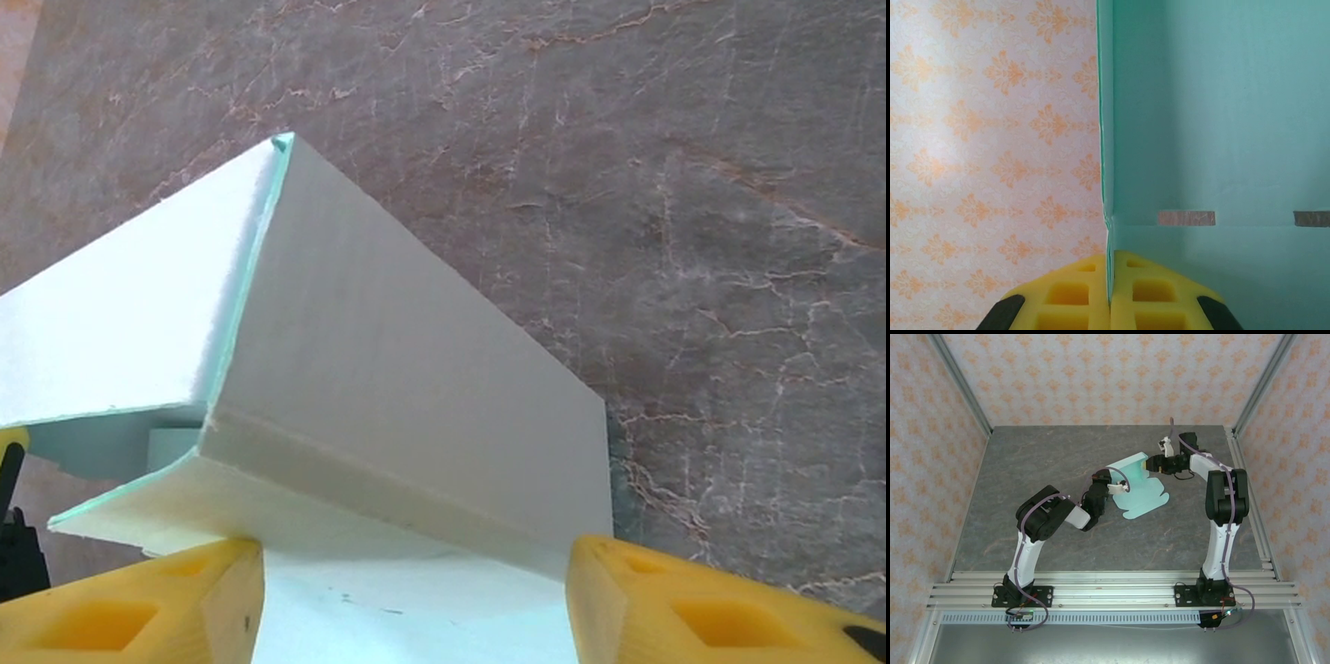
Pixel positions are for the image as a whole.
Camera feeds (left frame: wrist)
### How far should the hand move laterally to line up with the paper box at x=390, y=378?
Should be 0.3 cm to the left.

### Vertical misalignment, gripper frame, to the paper box at x=390, y=378: how much and which way?
Just 3.2 cm up.

